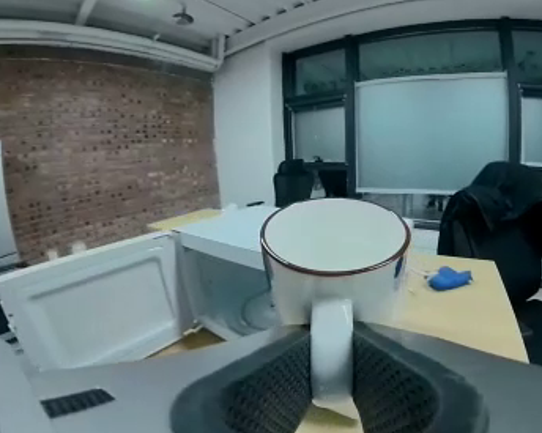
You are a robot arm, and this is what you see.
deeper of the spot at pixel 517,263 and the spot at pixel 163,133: the spot at pixel 163,133
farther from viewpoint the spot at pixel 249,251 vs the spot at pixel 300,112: the spot at pixel 300,112
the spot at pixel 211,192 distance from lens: 13 feet
